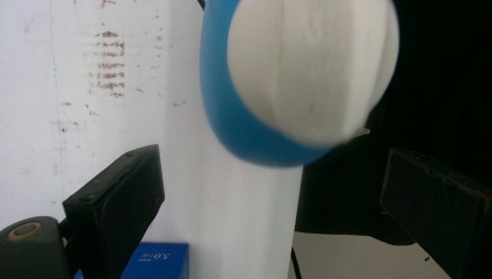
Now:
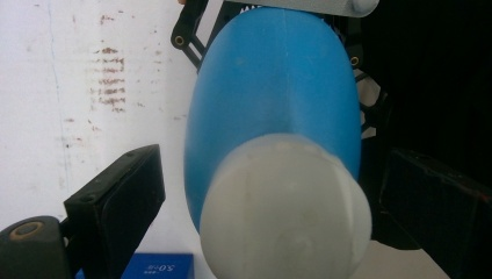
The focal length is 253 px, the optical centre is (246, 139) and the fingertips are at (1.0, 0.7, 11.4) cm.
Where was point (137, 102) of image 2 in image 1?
[136, 88]
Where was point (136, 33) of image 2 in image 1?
[137, 17]
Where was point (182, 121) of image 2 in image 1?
[182, 107]
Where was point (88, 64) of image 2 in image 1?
[88, 47]
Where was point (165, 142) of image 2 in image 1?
[164, 129]
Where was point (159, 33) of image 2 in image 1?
[161, 18]
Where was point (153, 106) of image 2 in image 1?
[153, 92]
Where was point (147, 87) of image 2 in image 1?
[147, 73]
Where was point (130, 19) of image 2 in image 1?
[132, 3]
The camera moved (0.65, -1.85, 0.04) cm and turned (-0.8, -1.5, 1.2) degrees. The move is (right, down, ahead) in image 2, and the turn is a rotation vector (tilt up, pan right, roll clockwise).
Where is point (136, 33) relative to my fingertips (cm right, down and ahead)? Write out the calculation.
Same point in image 1: (137, 17)
Lens distortion: small
Without the rotation = (137, 17) rotated by (0.8, 1.5, -1.2) degrees = (142, 16)
Shift in y = 16 - 33 = -17 px
Pixels from centre = 16 - 139 = -123 px
Depth = (focal length × move down - pixels from centre × move ahead) / shift = (253 × (-1.85) - (-123) × 0.04) / (-17) = (-468.05 - (-4.92)) / (-17) = -463.13 / (-17) = 27.2 cm
Right of the camera ≈ -11.9 cm
Down from the camera ≈ -11.6 cm
From the fingertips = (right, down, depth) - fingertips = (-11.9, -11.6, 27.2) - (1.0, 0.7, 11.4) = (-12.9, -12.3, 15.8) cm
Would closing now pinch that exact spot? no
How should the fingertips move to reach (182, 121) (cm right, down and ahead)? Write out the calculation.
Same point in image 1: (182, 107)
Lens distortion: small
Without the rotation = (182, 107) rotated by (0.8, 1.5, -1.2) degrees = (188, 105)
Shift in y = 105 - 121 = -16 px
Pixels from centre = 105 - 139 = -34 px
Depth = (focal length × move down - pixels from centre × move ahead) / shift = (253 × (-1.85) - (-34) × 0.04) / (-16) = (-468.05 - (-1.36)) / (-16) = -466.69 / (-16) = 29.2 cm
Right of the camera = (x - centre x) × depth / focal length = (182 - 246) × 29.2 / 253 = -7.4 cm
Down from the camera = (y - centre y) × depth / focal length = (121 - 139) × 29.2 / 253 = -2.1 cm
From the fingertips = (right, down, depth) - fingertips = (-7.4, -2.1, 29.2) - (1.0, 0.7, 11.4) = (-8.4, -2.8, 17.8) cm
Would closing now pinch that exact spot? no
